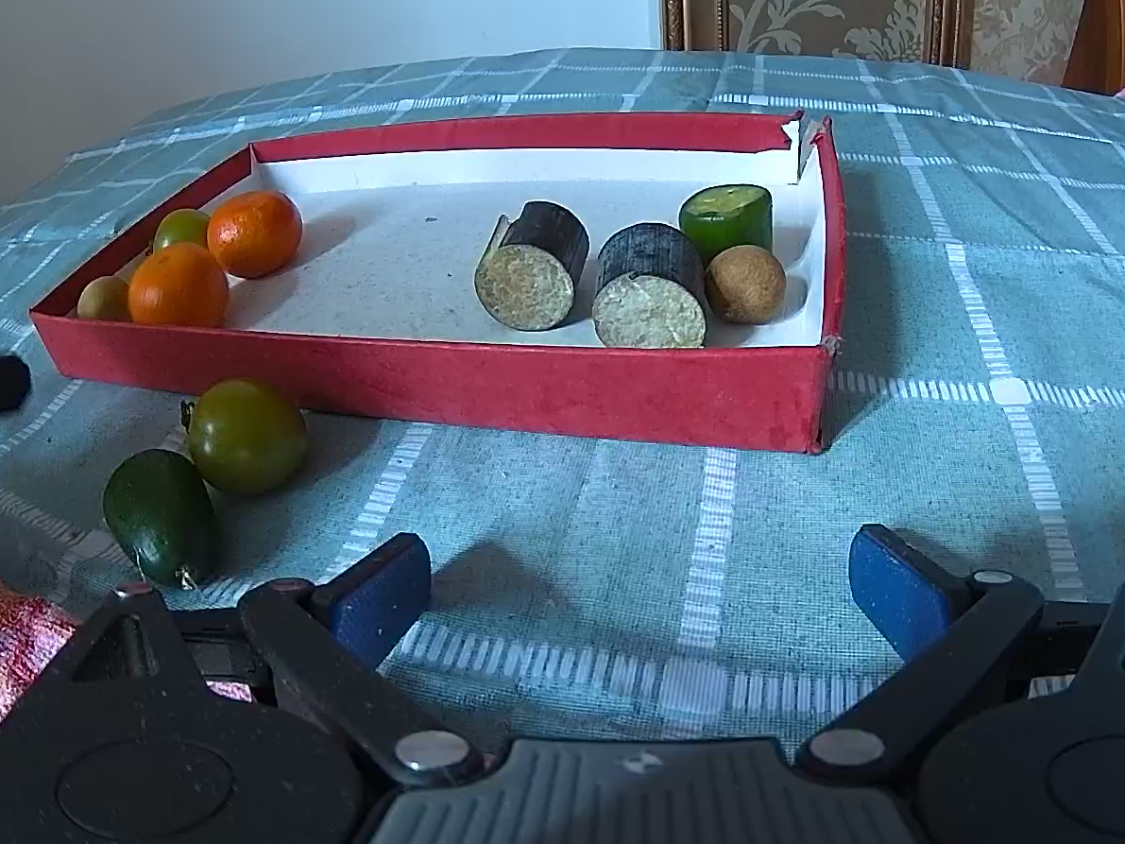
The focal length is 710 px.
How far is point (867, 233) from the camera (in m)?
0.293
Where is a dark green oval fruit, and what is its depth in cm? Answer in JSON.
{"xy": [160, 516], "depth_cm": 14.4}
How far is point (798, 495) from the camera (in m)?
0.177
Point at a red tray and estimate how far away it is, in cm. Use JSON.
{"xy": [422, 382], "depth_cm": 18.8}
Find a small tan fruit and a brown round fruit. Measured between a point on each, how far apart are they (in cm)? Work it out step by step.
Small tan fruit: at (103, 299), depth ≈ 23.6 cm
Brown round fruit: at (745, 284), depth ≈ 22.1 cm
Offset across the image ≈ 26.3 cm
Depth offset = 23.6 - 22.1 = 1.5 cm
Total distance = sqrt(offset across the image^2 + depth offset^2) = sqrt(26.3^2 + 1.5^2) = 26.3 cm
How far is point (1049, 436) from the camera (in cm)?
18.7
